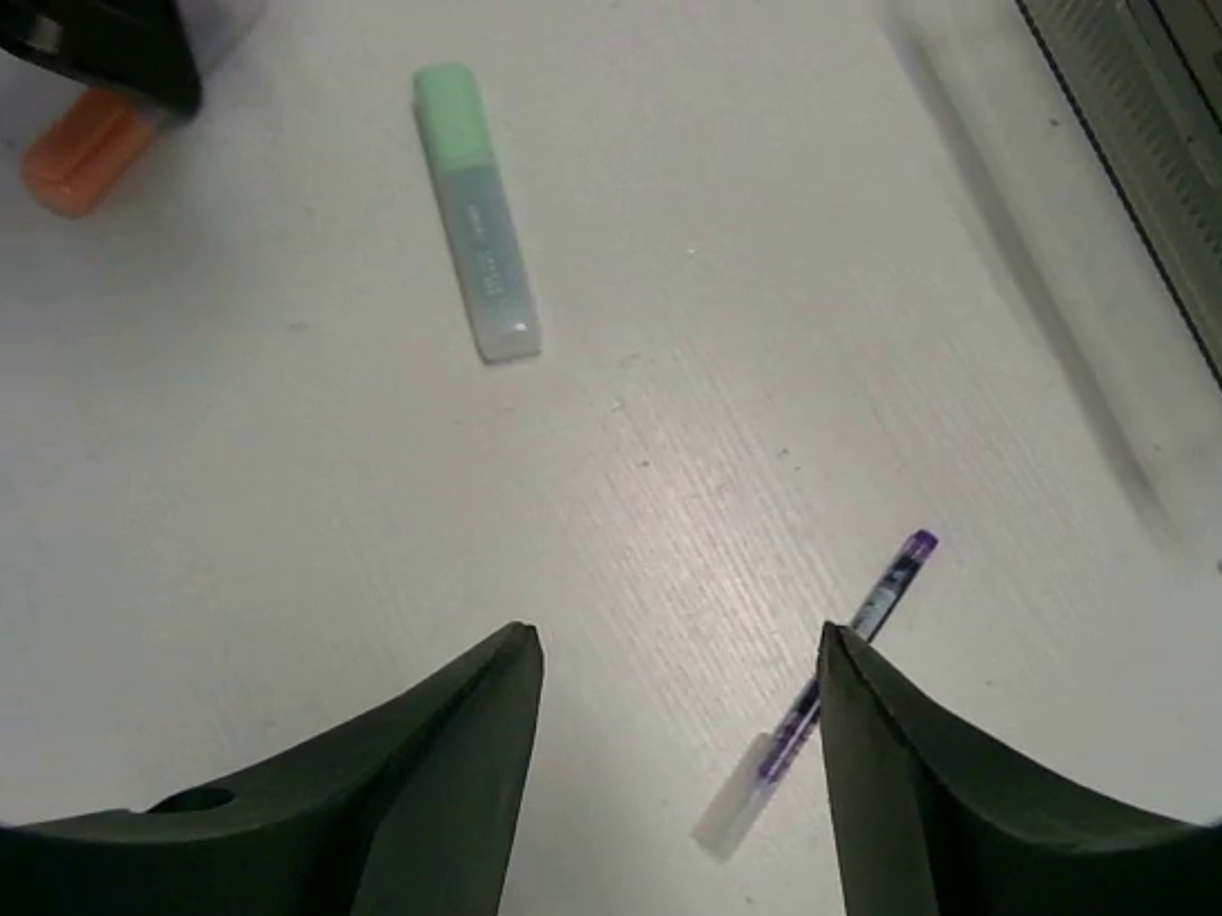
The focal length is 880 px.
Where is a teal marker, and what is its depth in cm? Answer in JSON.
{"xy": [454, 128], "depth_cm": 33.2}
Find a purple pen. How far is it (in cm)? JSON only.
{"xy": [742, 798], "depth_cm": 31.3}
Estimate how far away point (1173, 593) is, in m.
0.351
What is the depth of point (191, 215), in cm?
32.9
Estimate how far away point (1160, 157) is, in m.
0.302
